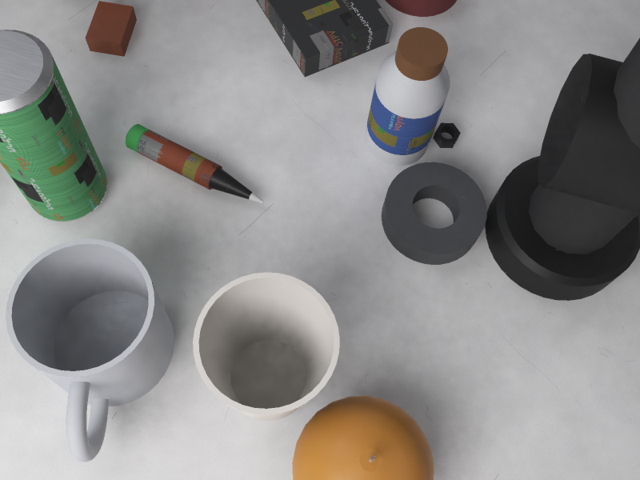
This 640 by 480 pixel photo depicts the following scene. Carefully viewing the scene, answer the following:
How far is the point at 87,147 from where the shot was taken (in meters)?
0.429

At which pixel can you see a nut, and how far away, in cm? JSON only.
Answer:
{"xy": [450, 130], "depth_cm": 51.3}

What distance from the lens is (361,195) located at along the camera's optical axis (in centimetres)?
49.1

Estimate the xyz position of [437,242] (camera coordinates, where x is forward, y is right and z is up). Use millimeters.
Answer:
(459, 77, -2)

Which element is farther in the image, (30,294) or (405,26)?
(405,26)

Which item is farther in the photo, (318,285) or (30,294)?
(318,285)

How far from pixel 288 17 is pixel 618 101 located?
26.8 centimetres

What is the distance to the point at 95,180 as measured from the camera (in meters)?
0.453

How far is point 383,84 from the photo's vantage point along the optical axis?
44.1cm

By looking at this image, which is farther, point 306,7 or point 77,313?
point 306,7

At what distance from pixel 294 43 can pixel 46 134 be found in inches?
8.18

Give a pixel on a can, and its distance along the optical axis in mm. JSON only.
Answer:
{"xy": [45, 134], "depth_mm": 380}

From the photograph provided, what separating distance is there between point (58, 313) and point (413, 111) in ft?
0.825

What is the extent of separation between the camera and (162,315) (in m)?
0.398

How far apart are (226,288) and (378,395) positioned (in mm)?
129

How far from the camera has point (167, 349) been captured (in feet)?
1.376

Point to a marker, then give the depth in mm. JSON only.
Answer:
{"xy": [185, 162], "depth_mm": 474}

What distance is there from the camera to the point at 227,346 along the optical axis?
41.2 centimetres

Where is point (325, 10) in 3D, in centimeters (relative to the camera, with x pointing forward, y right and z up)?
(52.7, 0.4, 17.2)

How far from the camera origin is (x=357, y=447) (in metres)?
0.353
